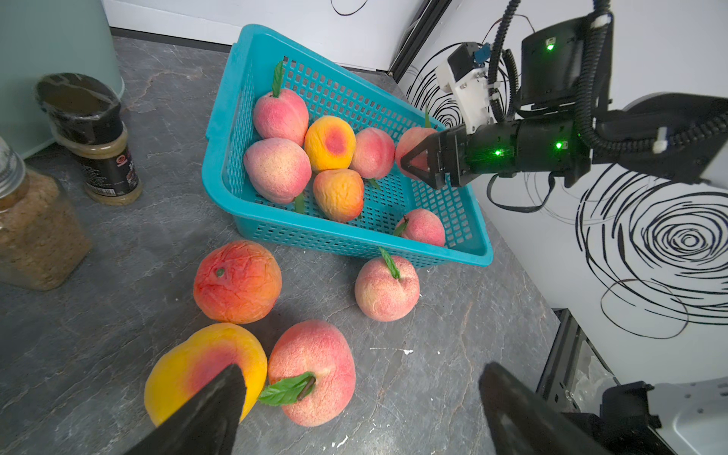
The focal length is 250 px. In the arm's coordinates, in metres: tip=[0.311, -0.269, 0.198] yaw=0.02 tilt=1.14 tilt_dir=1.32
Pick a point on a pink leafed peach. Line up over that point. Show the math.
Pink leafed peach: at (311, 374)
Going straight down, the gripper lands at: (269, 395)
Gap right in the picture ≈ 0.029 m
Gap up in the picture ≈ 0.014 m
Picture right, in the arm's axes = (cos(yaw), sin(yaw)) = (cos(0.02), sin(0.02)) = (1.000, 0.020)
Picture up, in the arm's axes = (-sin(yaw), cos(yaw)) = (-0.020, 1.000)
Move = gap right * picture right + gap up * picture up = 0.029 * (1.000, 0.020) + 0.014 * (-0.020, 1.000) = (0.029, 0.015) m
Target = tip + move = (0.311, -0.269) + (0.029, 0.015) = (0.340, -0.254) m
Distance to move = sqrt(0.029^2 + 0.015^2) = 0.033 m
Lined up before the move (within 0.02 m)? 0.033 >= 0.02, so no
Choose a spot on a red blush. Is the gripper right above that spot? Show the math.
Red blush: at (205, 362)
Going straight down, the gripper lands at: (269, 395)
Gap right in the picture ≈ -0.050 m
Gap up in the picture ≈ 0.016 m
Picture right, in the arm's axes = (cos(yaw), sin(yaw)) = (cos(0.02), sin(0.02)) = (1.000, 0.020)
Picture up, in the arm's axes = (-sin(yaw), cos(yaw)) = (-0.020, 1.000)
Move = gap right * picture right + gap up * picture up = -0.050 * (1.000, 0.020) + 0.016 * (-0.020, 1.000) = (-0.050, 0.015) m
Target = tip + move = (0.311, -0.269) + (-0.050, 0.015) = (0.261, -0.254) m
Distance to move = sqrt((-0.050)^2 + 0.015^2) = 0.052 m
Lined up (within 0.02 m)? 0.052 >= 0.02, so no
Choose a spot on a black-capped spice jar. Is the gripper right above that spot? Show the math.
Black-capped spice jar: at (99, 149)
Going straight down, the gripper lands at: (269, 395)
Gap right in the picture ≈ -0.160 m
Gap up in the picture ≈ 0.143 m
Picture right, in the arm's axes = (cos(yaw), sin(yaw)) = (cos(0.02), sin(0.02)) = (1.000, 0.020)
Picture up, in the arm's axes = (-sin(yaw), cos(yaw)) = (-0.020, 1.000)
Move = gap right * picture right + gap up * picture up = -0.160 * (1.000, 0.020) + 0.143 * (-0.020, 1.000) = (-0.163, 0.140) m
Target = tip + move = (0.311, -0.269) + (-0.163, 0.140) = (0.148, -0.129) m
Distance to move = sqrt((-0.163)^2 + 0.140^2) = 0.215 m
Lined up (within 0.02 m)? 0.215 >= 0.02, so no
